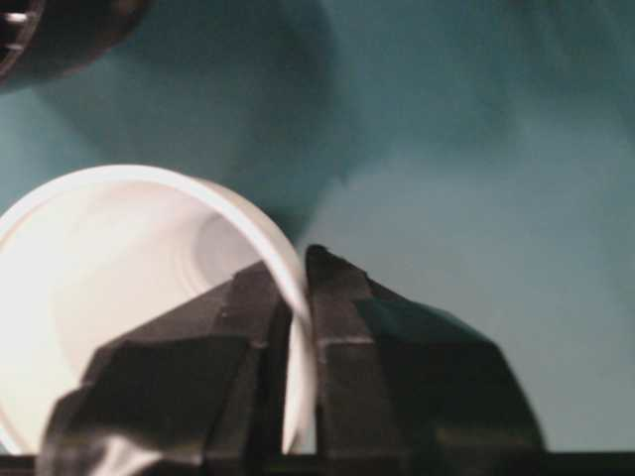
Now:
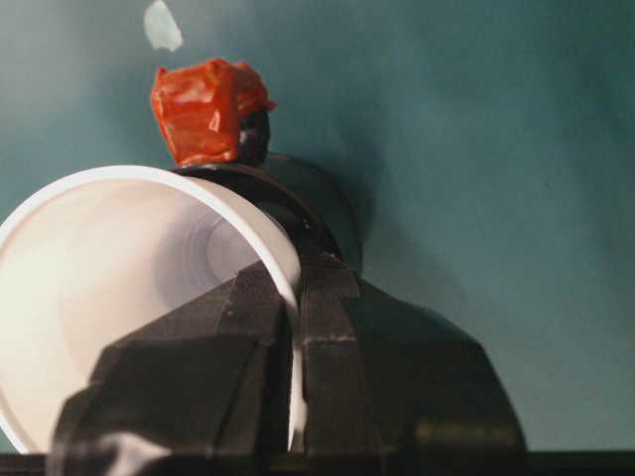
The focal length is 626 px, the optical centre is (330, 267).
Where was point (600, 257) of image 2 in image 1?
out of view
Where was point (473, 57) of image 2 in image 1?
out of view
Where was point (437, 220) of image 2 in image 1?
out of view
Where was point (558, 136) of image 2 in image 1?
out of view
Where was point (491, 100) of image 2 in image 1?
out of view
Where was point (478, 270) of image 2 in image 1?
out of view
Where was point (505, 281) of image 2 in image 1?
out of view
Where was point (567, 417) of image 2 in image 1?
[468, 169]
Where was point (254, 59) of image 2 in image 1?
out of view
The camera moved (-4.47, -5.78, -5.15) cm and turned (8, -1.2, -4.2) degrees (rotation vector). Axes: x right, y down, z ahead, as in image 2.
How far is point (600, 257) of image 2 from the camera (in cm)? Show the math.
Same point in image 1: out of view, so can't triangulate
Estimated depth ≈ 21.9 cm
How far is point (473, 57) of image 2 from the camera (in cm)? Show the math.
Same point in image 1: out of view, so can't triangulate
Estimated depth ≈ 20.8 cm
